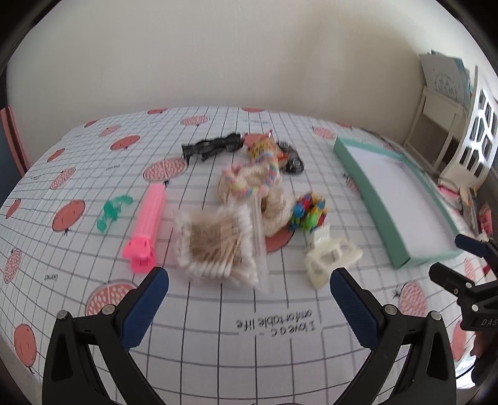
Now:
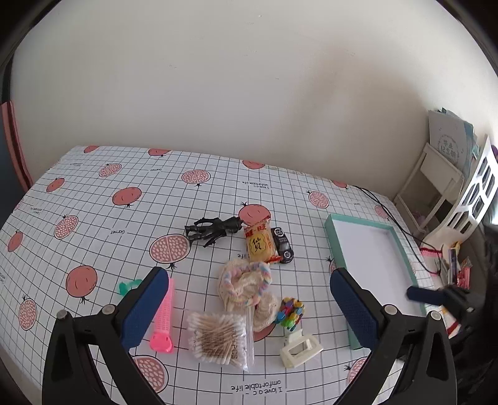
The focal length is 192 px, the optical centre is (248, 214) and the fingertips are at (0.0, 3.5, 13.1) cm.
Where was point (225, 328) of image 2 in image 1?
[223, 220]
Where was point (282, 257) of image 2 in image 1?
[291, 165]
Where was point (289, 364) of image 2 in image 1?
[320, 278]
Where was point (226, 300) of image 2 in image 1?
[226, 196]
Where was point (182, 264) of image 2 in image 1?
[177, 180]
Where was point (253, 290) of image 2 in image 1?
[258, 182]
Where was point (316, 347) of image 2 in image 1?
[352, 251]
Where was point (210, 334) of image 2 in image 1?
[202, 226]
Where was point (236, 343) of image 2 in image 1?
[239, 239]
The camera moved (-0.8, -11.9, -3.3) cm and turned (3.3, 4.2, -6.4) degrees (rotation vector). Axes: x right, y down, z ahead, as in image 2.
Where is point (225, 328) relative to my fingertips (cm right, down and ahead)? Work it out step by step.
Match in image 1: (223, 220)
Lens distortion: too large to triangulate
Depth by eye ≈ 19.4 cm
Right of the camera ≈ -2.6 cm
Down from the camera ≈ 13.4 cm
Offset = (right, down, depth) - fingertips = (-2.6, 13.4, 19.4) - (0.0, 3.5, 13.1) = (-2.6, 9.9, 6.3) cm
Between the fingers? no
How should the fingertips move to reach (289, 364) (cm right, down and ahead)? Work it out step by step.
Match in image 1: (320, 278)
Lens distortion: too large to triangulate
Depth by eye ≈ 18.0 cm
Right of the camera ≈ 5.2 cm
Down from the camera ≈ 18.8 cm
Offset = (right, down, depth) - fingertips = (5.2, 18.8, 18.0) - (0.0, 3.5, 13.1) = (5.2, 15.3, 4.9) cm
Between the fingers? no
